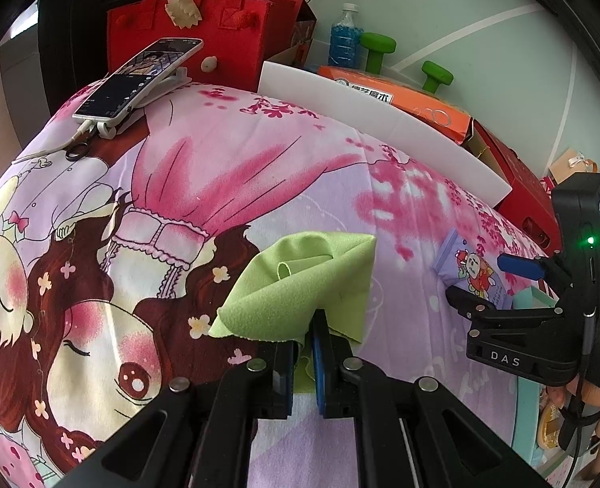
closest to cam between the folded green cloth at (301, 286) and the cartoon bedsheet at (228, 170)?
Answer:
The folded green cloth
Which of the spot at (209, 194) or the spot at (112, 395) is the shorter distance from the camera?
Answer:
The spot at (112, 395)
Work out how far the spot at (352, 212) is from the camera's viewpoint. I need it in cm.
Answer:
Around 18.3 cm
